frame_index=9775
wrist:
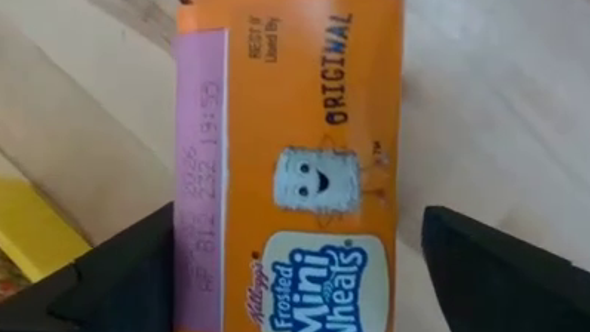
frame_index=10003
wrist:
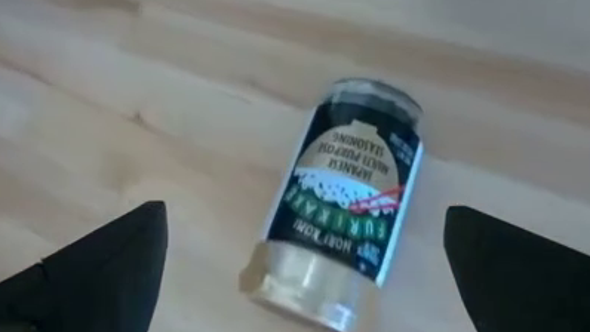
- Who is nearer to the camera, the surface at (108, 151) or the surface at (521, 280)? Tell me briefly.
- Pretty sure it's the surface at (521, 280).
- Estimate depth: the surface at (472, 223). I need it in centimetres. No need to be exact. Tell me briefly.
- Close to 10cm.
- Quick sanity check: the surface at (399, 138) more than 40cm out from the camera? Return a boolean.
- False
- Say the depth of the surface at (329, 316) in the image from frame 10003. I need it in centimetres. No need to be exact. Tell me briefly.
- 19cm from the camera.
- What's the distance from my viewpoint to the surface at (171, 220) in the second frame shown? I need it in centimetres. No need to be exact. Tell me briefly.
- The depth is 27cm.
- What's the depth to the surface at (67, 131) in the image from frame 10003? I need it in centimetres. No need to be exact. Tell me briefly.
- Depth: 31cm.
